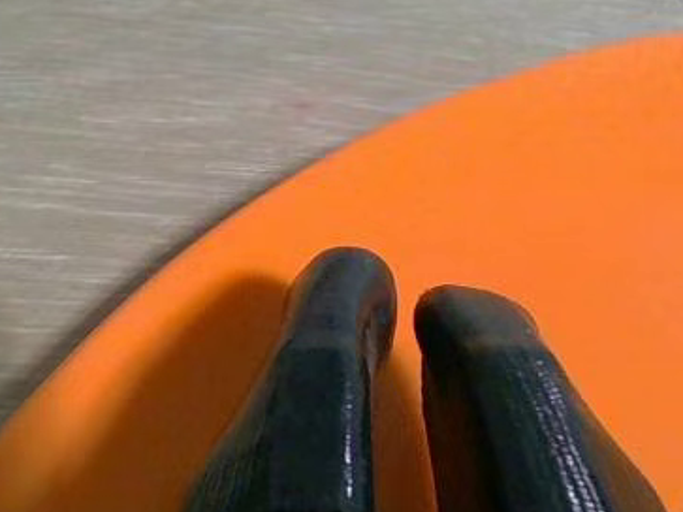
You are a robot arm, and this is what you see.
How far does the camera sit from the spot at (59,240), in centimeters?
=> 14.5
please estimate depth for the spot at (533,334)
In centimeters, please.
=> 8.2
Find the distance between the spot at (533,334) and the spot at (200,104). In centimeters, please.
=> 13.2
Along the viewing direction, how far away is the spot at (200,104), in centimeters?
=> 19.2
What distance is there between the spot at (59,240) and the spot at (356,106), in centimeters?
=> 8.9
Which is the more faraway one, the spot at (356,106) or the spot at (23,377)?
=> spot at (356,106)
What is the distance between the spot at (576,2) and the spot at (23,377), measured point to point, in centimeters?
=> 24.3
